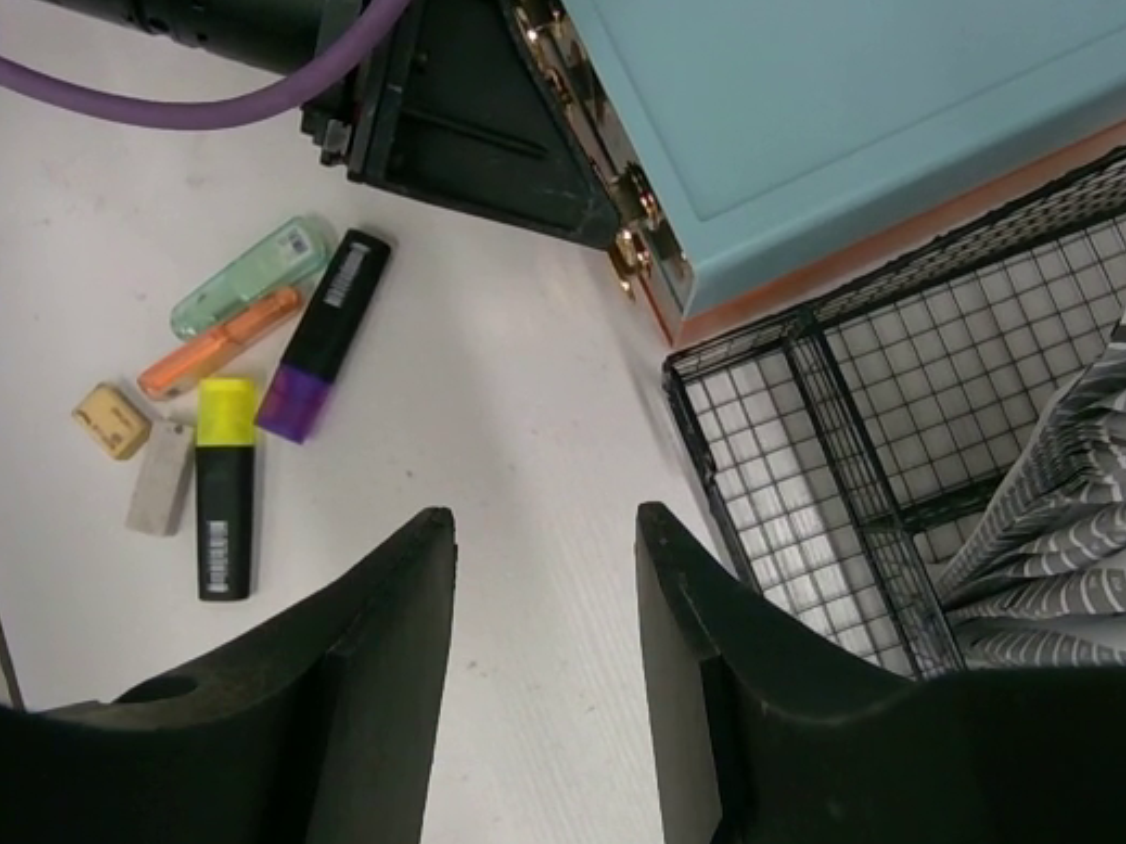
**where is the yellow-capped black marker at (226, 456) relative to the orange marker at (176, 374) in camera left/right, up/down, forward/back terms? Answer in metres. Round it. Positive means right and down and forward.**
(0.02, 0.04, 0.00)

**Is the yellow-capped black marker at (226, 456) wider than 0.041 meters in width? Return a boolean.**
False

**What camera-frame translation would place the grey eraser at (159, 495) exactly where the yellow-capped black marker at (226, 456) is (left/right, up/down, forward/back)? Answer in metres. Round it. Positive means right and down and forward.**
(0.03, -0.02, 0.00)

